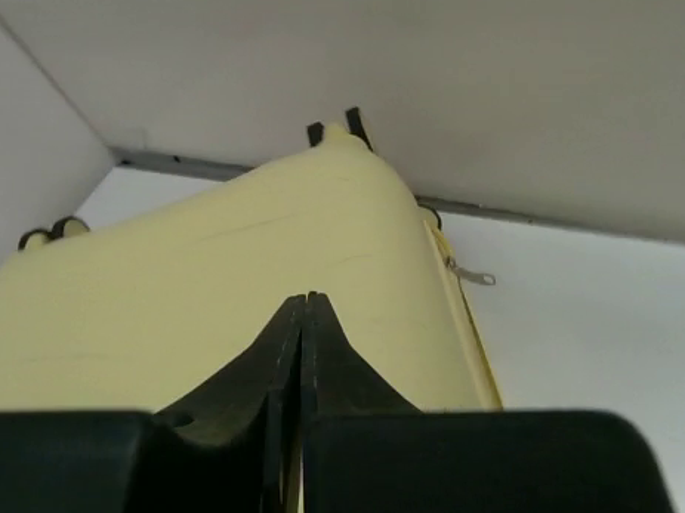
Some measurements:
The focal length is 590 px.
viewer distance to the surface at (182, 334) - 34.7 cm
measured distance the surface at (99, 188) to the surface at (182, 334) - 67.3 cm
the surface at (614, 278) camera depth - 53.8 cm
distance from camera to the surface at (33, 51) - 81.2 cm
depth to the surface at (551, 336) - 51.9 cm
